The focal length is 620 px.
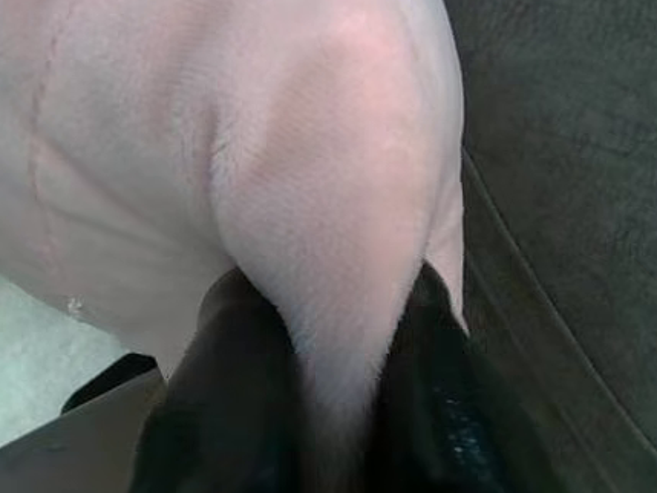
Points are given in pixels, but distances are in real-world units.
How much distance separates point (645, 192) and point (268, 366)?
0.788ft

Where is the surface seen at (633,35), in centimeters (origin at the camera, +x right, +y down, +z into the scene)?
(11.9, -8.3, 25.0)

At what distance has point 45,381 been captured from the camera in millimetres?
650

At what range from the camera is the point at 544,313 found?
30.4 centimetres

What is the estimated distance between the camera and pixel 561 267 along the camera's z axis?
0.28 metres

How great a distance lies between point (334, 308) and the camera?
0.208ft

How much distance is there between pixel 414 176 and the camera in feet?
0.22

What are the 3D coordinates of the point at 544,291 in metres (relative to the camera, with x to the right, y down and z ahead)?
(0.099, 0.020, 0.297)

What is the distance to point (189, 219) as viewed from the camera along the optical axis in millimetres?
78

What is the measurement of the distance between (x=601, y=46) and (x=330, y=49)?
22.3 centimetres

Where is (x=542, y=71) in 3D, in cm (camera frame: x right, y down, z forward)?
(8.8, -7.3, 26.3)

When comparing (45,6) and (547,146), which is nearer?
(45,6)

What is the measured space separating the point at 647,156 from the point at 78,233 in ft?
0.75

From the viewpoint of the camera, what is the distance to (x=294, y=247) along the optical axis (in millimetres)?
64

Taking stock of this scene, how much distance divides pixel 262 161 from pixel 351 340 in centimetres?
2.1

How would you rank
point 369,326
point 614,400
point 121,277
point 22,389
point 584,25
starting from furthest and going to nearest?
point 22,389, point 614,400, point 584,25, point 121,277, point 369,326

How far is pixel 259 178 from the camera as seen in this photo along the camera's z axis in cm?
6.5

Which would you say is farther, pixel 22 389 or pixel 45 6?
pixel 22 389

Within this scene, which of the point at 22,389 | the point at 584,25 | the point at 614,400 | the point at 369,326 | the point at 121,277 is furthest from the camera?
the point at 22,389

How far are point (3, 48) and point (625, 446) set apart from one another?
0.31m

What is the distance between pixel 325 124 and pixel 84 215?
5.1 centimetres

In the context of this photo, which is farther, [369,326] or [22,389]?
[22,389]

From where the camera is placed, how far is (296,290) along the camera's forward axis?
6.4cm
